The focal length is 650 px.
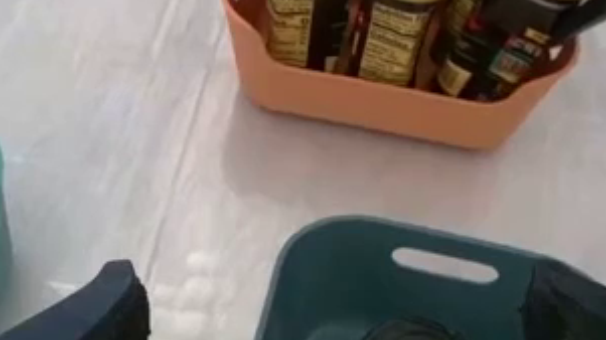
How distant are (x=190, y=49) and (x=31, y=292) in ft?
0.666

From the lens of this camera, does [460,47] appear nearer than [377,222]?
No

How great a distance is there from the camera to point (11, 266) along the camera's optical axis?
1.073 feet

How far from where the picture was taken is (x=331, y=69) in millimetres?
405

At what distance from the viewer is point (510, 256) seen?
0.280m

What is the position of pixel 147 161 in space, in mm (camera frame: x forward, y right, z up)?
(390, -94, 5)

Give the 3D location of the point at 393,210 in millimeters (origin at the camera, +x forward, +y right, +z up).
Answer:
(388, 53, -24)

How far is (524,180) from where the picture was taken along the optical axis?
413 mm

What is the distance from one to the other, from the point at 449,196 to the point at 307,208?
3.48 inches

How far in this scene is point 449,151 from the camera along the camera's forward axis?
420 mm

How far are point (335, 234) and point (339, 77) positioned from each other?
0.126m

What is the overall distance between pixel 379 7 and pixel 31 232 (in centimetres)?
22.9

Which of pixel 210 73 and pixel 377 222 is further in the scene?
pixel 210 73

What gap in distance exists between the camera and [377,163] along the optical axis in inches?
16.08

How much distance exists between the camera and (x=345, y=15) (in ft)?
1.245

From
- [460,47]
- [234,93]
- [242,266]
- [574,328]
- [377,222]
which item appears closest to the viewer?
[574,328]

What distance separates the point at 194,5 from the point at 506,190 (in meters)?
0.258

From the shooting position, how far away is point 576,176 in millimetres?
420

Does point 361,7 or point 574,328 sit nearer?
point 574,328

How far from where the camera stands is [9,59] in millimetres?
431

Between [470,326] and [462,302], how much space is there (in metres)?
0.017

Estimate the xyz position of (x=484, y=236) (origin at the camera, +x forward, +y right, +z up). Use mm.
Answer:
(383, 105, -39)

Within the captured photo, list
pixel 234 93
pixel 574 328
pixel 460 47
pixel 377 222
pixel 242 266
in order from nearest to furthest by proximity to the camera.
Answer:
1. pixel 574 328
2. pixel 377 222
3. pixel 242 266
4. pixel 460 47
5. pixel 234 93
